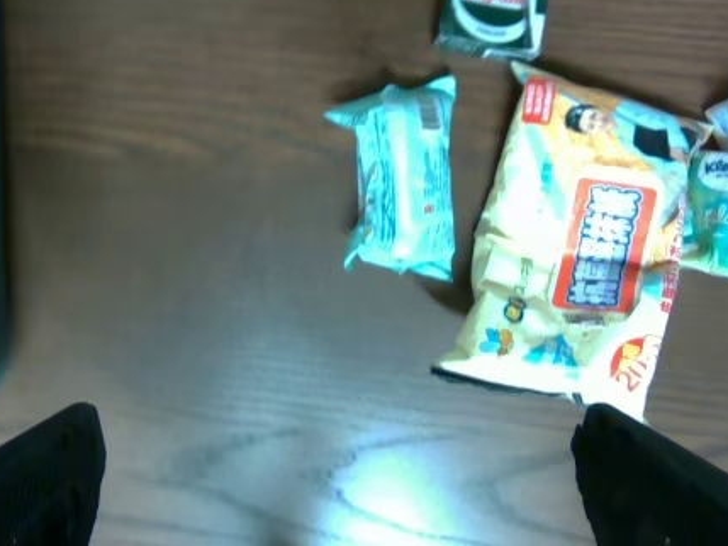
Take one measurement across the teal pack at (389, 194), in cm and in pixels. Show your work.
True span ≈ 11.2 cm
Edge pixels: (389, 268), (391, 85)
Span in pixels = √((391 − 389)² + (268 − 85)²) = 183 px
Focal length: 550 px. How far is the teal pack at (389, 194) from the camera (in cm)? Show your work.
Depth = focal length × true span ÷ span in pixels = 550 × 11.2 ÷ 183 = 33.7 cm
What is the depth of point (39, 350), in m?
0.372
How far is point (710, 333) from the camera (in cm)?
36.2
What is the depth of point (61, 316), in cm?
37.1
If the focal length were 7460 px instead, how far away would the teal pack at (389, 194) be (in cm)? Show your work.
Depth = focal length × true span ÷ span in pixels = 7460 × 11.2 ÷ 183 = 456.6 cm
